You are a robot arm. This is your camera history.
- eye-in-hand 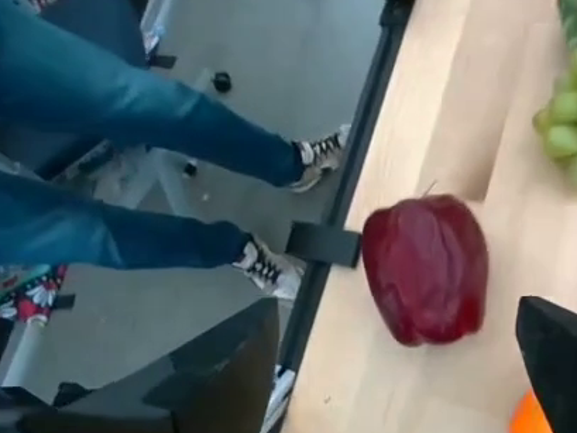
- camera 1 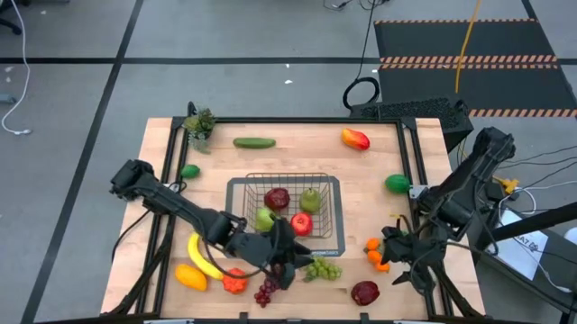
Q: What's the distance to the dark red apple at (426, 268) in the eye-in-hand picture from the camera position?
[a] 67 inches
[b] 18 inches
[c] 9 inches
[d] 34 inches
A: [c]
